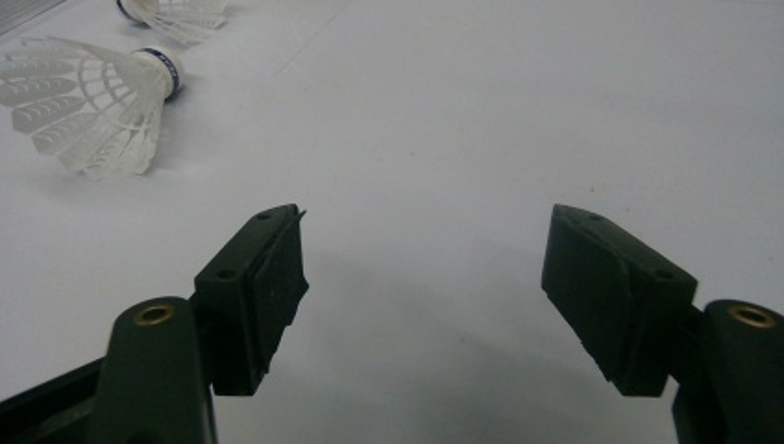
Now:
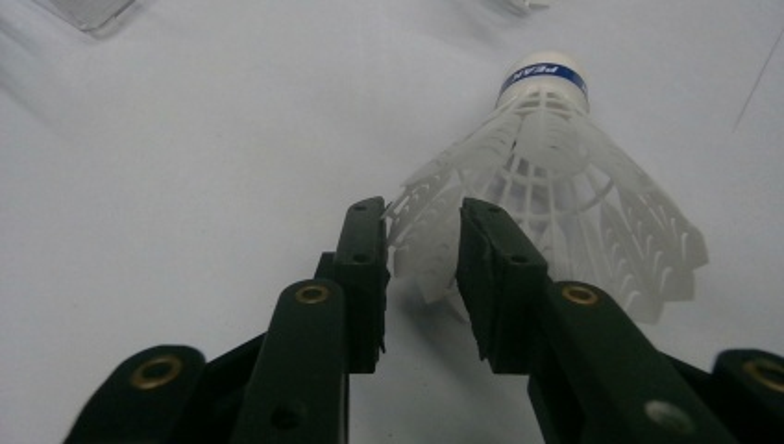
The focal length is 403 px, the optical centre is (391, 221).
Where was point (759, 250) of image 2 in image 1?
[263, 118]
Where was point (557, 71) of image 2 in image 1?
[163, 56]
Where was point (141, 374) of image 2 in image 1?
on the gripper
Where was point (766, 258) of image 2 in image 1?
[265, 120]
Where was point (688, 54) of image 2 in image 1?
[264, 51]
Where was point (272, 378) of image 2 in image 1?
on the gripper
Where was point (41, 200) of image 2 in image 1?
out of view
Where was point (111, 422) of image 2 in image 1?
on the gripper
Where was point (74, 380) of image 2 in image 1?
out of view
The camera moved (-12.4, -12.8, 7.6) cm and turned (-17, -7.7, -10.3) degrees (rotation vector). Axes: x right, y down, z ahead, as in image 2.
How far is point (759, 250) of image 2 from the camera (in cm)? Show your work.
Same point in image 1: (263, 118)
Lens distortion: small
Without the rotation = (263, 118) rotated by (17, 7.7, 10.3) degrees = (341, -38)
Parallax in x = 341 − 759 = -418 px
Pixels from centre = 341 − 391 = -50 px
Depth = (focal length × move right − pixels from centre × move ahead) ÷ parallax = (403 × (-12.4) − (-50) × 7.6) ÷ (-418) = (-4997.2 − (-380)) ÷ (-418) = -4617.2 ÷ (-418) = 11.0 cm
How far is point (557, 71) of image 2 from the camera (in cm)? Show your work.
Same point in image 1: (163, 56)
Lens distortion: small
Without the rotation = (163, 56) rotated by (17, 7.7, 10.3) degrees = (240, -132)
Parallax in x = 240 − 557 = -317 px
Pixels from centre = 240 − 391 = -151 px
Depth = (focal length × move right − pixels from centre × move ahead) ÷ parallax = (403 × (-12.4) − (-151) × 7.6) ÷ (-317) = (-4997.2 − (-1147.6)) ÷ (-317) = -3849.6 ÷ (-317) = 12.1 cm
